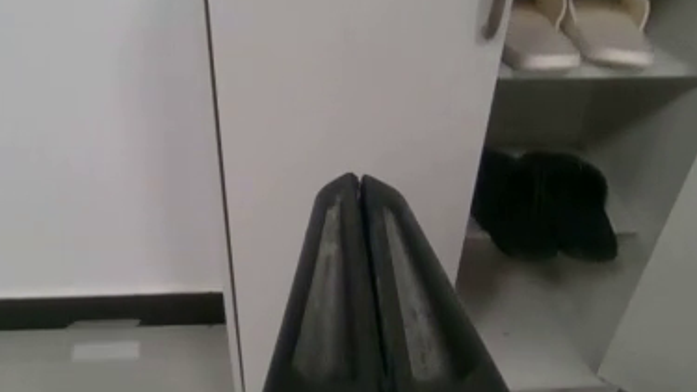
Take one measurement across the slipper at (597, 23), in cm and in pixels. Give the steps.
True size ≈ 9.1 cm
Edges: (564, 23), (645, 23)
Size in the image = 645 - 564 = 81 px
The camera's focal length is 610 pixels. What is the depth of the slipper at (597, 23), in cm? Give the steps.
Distance = focal length × true size / size in the image = 610 × 9.1 / 81 = 68.5 cm
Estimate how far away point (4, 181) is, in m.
0.874
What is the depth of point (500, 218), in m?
0.735
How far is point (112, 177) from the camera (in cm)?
88.8
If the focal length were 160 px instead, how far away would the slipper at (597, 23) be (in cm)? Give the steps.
Distance = focal length × true size / size in the image = 160 × 9.1 / 81 = 18.0 cm
